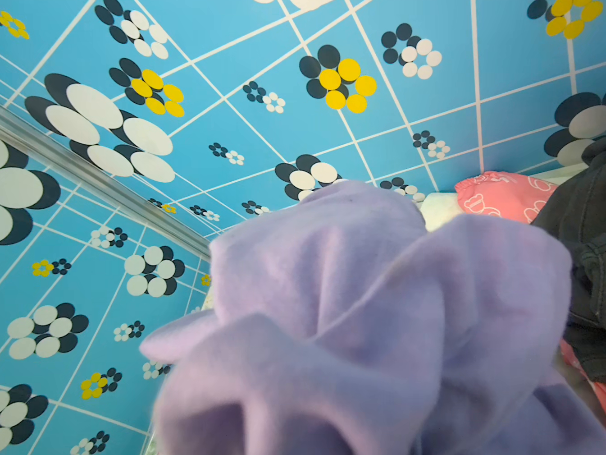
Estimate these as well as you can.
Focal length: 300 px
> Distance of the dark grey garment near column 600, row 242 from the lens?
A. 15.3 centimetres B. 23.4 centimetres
B.
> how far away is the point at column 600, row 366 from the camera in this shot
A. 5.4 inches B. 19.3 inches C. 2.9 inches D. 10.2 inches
D.
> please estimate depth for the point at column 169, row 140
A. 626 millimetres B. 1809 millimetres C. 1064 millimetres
A.
